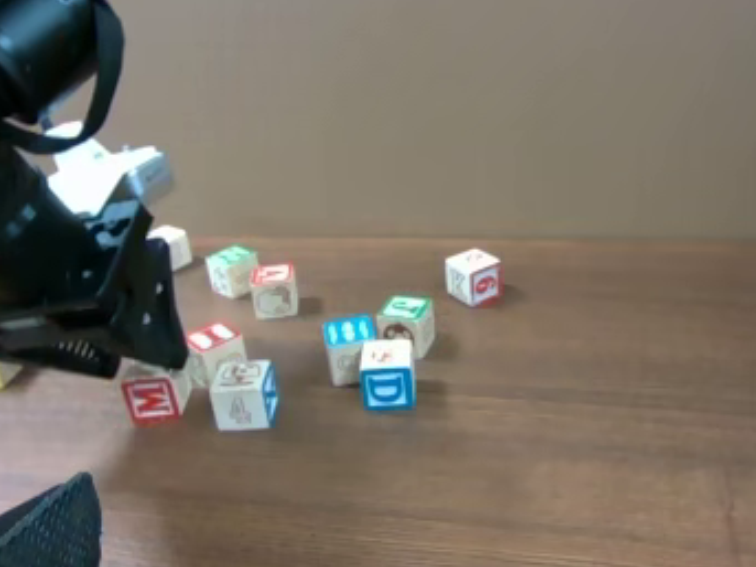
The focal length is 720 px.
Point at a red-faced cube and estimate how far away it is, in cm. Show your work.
Pixel: (474, 268)
Opposite edges: (473, 250), (473, 305)
Apparent size = 305 - 250 = 55 px
Real size ≈ 4.0 cm
Depth = focal length · real size / apparent size = 720 · 4.0 / 55 = 52.4 cm
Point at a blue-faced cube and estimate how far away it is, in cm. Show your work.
Pixel: (386, 360)
Opposite edges: (387, 340), (387, 409)
Apparent size = 409 - 340 = 69 px
Real size ≈ 3.9 cm
Depth = focal length · real size / apparent size = 720 · 3.9 / 69 = 40.7 cm
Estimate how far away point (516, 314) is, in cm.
50.8
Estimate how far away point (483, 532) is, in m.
0.33
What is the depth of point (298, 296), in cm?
55.4
